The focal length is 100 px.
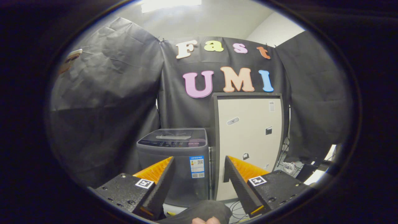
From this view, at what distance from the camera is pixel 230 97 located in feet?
1.291

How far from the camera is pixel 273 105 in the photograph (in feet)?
1.292

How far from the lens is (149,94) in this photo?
0.744 metres

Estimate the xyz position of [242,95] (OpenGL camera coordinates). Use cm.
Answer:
(16.9, 9.7, -39.0)

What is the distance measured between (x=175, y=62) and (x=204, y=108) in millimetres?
658

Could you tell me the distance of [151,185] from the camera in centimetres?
6.2

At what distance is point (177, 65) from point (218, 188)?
4.067 ft

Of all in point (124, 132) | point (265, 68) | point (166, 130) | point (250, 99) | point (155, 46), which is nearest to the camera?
point (250, 99)

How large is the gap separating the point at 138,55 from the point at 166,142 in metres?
0.805

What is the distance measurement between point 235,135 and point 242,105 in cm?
14.6

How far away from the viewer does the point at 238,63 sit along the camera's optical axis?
87.6cm

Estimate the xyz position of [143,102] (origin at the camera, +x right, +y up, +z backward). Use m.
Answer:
(-0.447, 0.117, -0.693)

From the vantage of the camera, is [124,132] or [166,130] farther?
[166,130]

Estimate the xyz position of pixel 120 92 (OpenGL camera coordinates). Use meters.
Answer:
(-0.498, 0.161, -0.463)

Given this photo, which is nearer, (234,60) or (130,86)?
(130,86)

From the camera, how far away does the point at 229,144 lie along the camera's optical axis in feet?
1.330

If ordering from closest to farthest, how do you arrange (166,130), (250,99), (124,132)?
(250,99) → (124,132) → (166,130)

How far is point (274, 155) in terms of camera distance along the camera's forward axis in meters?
0.421

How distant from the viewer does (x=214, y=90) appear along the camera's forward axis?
2.968 feet

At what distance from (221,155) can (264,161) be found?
0.270m

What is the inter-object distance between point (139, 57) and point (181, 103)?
0.628 m

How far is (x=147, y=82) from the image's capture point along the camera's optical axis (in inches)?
27.56

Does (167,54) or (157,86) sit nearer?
(157,86)
